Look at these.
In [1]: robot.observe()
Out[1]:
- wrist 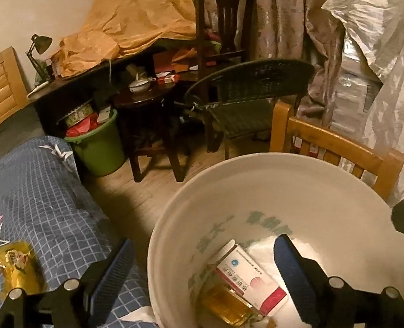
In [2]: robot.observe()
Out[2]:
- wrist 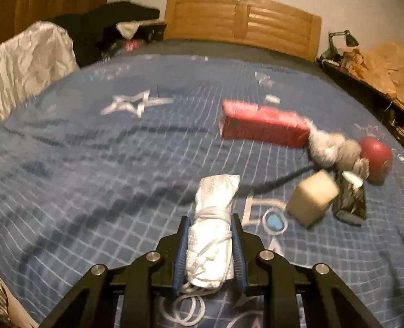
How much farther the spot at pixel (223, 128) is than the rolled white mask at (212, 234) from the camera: 146 mm.
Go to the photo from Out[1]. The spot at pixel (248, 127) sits 868 mm from the camera.
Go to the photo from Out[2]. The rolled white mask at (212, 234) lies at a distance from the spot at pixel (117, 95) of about 402 mm.
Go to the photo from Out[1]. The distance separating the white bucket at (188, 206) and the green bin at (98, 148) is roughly 1030 mm.
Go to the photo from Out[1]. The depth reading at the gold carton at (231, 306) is 268 mm.
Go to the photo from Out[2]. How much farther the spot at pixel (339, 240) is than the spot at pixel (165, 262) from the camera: 65 mm.
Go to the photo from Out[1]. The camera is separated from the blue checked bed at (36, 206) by 281 mm.
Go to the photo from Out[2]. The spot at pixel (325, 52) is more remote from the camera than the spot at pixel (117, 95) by 896 mm.
